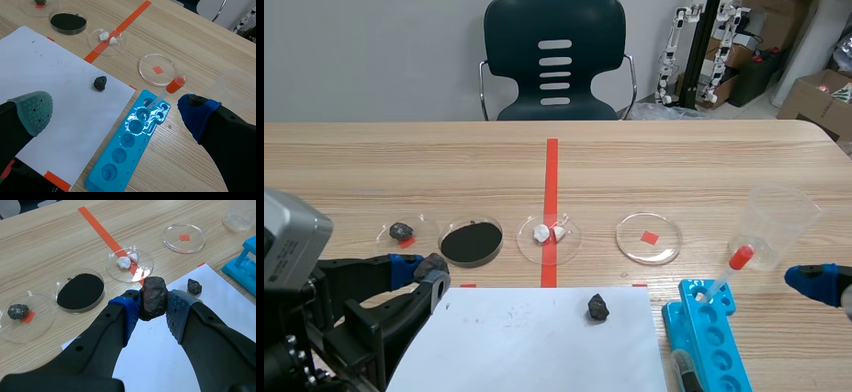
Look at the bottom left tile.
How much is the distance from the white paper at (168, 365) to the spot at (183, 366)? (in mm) 21mm
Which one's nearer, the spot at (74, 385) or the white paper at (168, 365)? the spot at (74, 385)
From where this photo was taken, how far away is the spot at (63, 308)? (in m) 0.294m
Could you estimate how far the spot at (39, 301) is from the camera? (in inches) 12.2in
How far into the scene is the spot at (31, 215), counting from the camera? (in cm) 45.6cm
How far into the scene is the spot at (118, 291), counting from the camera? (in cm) 31.6cm
